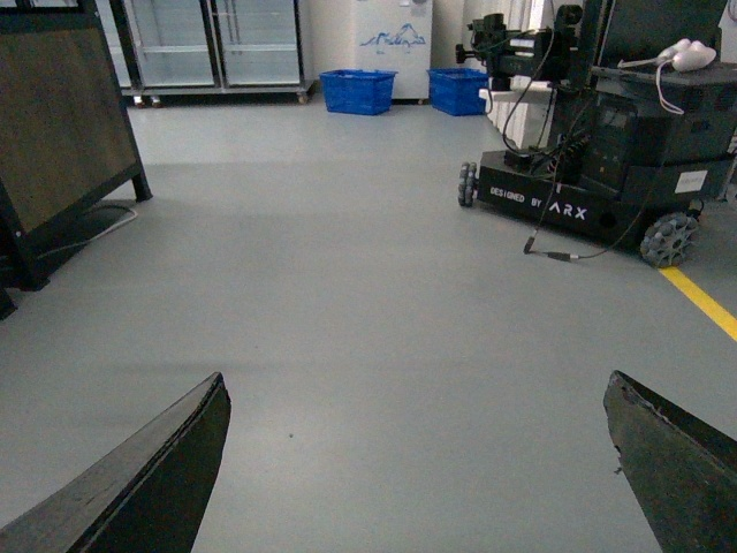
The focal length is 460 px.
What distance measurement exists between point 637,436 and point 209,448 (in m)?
0.082

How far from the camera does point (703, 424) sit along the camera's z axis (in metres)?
0.080

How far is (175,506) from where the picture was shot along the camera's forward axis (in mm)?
78

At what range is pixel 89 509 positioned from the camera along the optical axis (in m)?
0.063

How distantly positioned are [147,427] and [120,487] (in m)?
0.014

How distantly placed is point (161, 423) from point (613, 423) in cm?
8.9

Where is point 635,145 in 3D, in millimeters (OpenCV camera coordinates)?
(678, -347, 1158)

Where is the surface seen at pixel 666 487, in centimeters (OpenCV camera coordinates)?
(5.3, 3.7, 8.1)

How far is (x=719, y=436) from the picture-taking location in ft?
0.253

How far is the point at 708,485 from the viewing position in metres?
0.072

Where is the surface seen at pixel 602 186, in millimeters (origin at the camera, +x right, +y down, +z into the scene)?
(656, -269, 1280)

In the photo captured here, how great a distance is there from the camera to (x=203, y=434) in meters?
0.086

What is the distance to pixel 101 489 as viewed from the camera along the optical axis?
6.6 cm

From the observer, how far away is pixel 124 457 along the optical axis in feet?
0.235

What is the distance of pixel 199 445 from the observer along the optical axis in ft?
0.277
